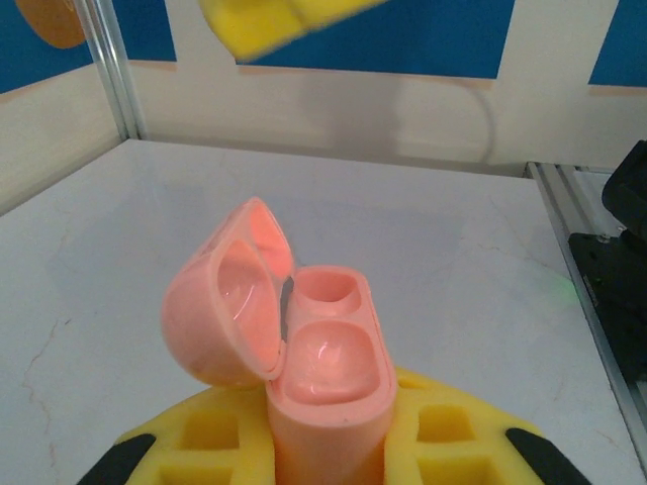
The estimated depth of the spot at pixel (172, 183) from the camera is 59.6cm.
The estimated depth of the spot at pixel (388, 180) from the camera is 59.6cm.
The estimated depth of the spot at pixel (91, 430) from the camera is 28.9cm.
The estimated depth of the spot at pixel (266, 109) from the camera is 69.9cm.
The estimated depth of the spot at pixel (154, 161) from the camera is 65.8cm.
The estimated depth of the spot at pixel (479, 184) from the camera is 58.4cm.
